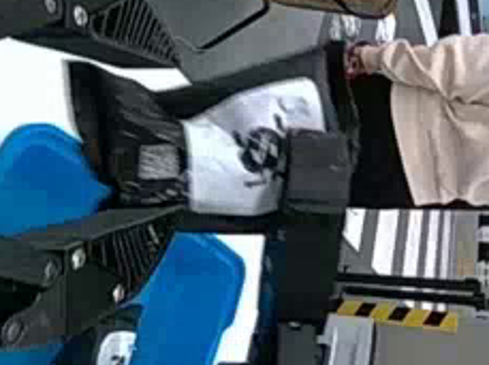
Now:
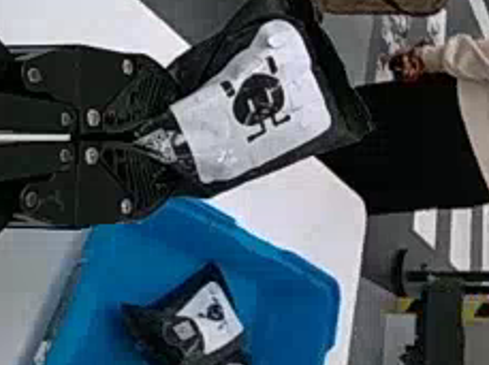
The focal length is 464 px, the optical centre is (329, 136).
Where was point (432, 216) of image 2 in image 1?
[359, 220]
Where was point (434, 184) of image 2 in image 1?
[360, 184]
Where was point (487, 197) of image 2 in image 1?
[408, 200]
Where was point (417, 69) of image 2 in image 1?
[356, 69]
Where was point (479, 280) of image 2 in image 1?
[398, 285]
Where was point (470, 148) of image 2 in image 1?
[397, 150]
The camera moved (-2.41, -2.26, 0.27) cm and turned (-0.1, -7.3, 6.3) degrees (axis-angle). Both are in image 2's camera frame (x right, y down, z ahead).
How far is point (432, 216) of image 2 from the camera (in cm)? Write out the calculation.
Match in image 1: (359, 220)
Lens distortion: small
Corrected for the turn = (359, 220) rotated by (0.1, 7.3, -6.3) degrees = (428, 214)
Parallax in x = 428 − 432 = -4 px, too small to triangulate
Depth by eye ≈ 332.4 cm
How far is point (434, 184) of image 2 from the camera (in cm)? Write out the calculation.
Match in image 1: (360, 184)
Lens distortion: small
Corrected for the turn = (360, 184) rotated by (0.1, 7.3, -6.3) degrees = (425, 177)
Parallax in x = 425 − 434 = -9 px, too small to triangulate
Depth by eye ≈ 116.4 cm
